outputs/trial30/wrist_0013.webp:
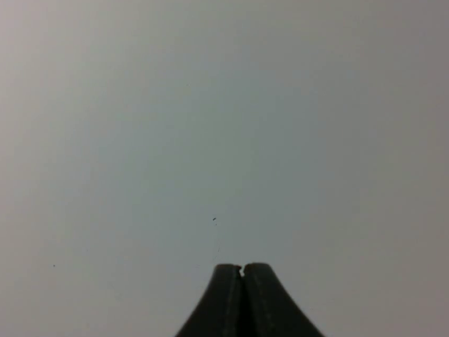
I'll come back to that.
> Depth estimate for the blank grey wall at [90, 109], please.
330 mm
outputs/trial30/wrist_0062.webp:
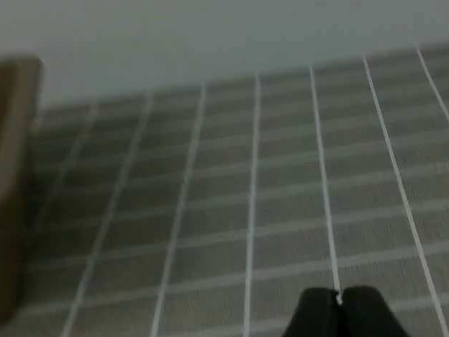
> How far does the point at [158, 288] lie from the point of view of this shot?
416 mm
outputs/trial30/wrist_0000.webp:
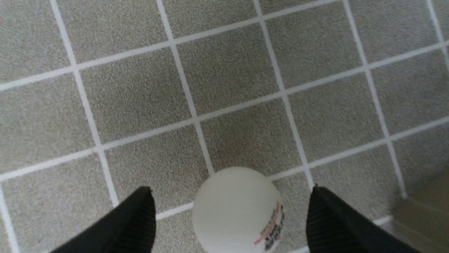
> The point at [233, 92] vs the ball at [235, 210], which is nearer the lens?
the ball at [235, 210]
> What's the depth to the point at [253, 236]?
123 mm
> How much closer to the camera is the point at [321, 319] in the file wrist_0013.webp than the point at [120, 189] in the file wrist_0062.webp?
216 mm
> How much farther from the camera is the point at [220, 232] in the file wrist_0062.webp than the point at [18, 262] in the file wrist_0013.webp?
111 mm
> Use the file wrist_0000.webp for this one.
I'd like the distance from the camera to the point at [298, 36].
165 mm
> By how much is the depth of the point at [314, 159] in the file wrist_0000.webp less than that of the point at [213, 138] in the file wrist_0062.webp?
391 mm
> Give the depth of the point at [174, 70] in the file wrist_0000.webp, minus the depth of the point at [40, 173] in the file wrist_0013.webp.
-178 mm
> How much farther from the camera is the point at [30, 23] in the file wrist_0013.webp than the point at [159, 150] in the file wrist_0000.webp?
181 mm
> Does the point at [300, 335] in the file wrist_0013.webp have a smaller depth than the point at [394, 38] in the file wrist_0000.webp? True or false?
true
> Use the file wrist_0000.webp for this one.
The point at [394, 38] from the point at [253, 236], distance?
130 mm
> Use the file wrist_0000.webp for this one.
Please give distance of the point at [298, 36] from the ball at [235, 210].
96 mm
